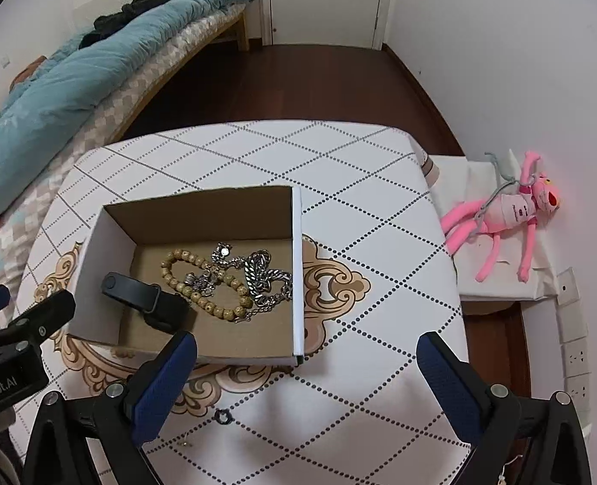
Comparing the open cardboard box located at (296, 284) and the pink plush toy located at (510, 219), the smaller distance from the camera belongs to the open cardboard box.
The actual distance between the pink plush toy located at (510, 219) and the point at (192, 298) is close to 0.672 m.
The point at (300, 392) lies at roughly 0.180 m from the camera.
Of the point at (147, 109) and the white patterned table located at (351, 172), the lower depth value goes to the white patterned table located at (351, 172).
